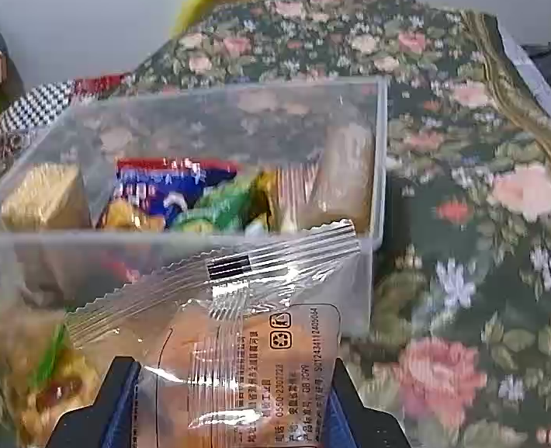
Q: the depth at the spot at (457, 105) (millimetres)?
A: Around 505 mm.
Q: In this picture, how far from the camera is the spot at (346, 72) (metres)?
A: Somewhere near 0.611 m.
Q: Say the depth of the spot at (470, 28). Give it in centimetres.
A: The spot at (470, 28) sits about 64.1 cm away.
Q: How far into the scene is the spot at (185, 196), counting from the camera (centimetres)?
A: The camera is 30.2 cm from the spot at (185, 196).
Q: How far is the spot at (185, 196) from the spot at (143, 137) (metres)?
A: About 0.097 m, straight-line.
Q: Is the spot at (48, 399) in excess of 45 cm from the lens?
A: Nope.
